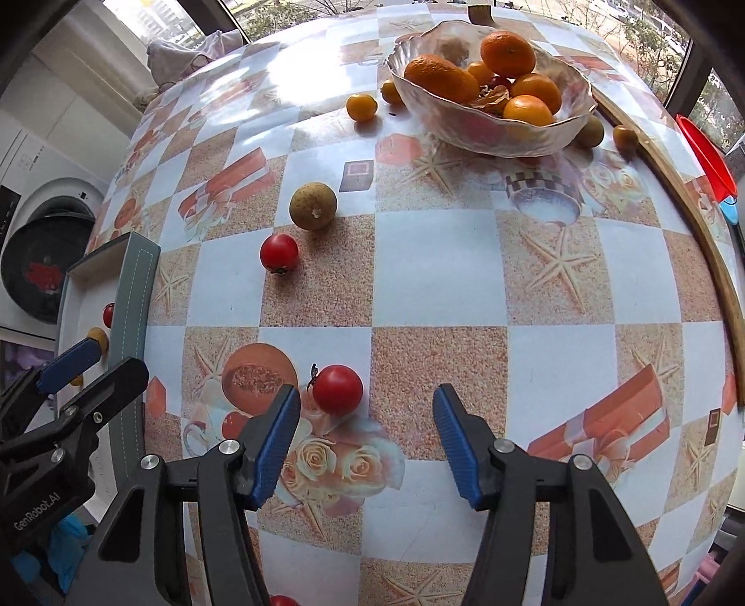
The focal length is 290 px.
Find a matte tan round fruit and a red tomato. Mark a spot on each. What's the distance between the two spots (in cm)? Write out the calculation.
Matte tan round fruit: at (314, 201), depth ≈ 13.8 cm
Red tomato: at (278, 253), depth ≈ 14.4 cm
Gap in the image plane ≈ 3.3 cm
Depth gap = 14.4 − 13.8 = 0.6 cm
Distance = √(gap in the image plane² + depth gap²) = √(3.3² + 0.6²) = 3.4 cm
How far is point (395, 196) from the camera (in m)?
0.153
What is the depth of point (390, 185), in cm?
15.5
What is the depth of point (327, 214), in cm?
14.6
